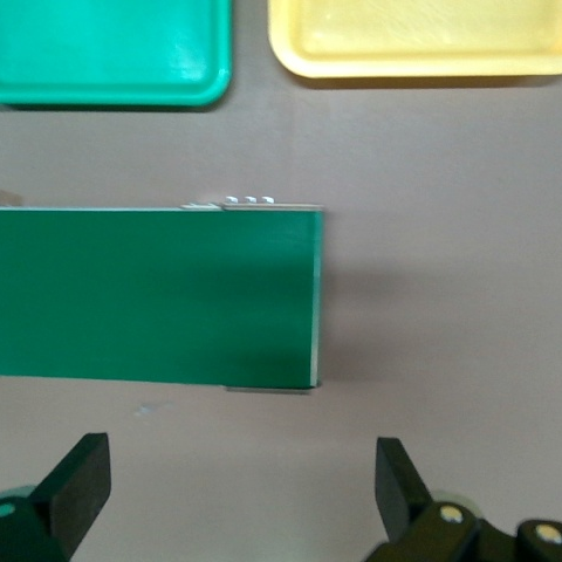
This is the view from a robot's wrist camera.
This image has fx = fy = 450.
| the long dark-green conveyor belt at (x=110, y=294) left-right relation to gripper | Left |
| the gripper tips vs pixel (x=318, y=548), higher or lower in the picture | Higher |
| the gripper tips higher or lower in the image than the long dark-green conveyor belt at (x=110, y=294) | Lower |
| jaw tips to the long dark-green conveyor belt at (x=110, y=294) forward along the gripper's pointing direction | 9 inches |
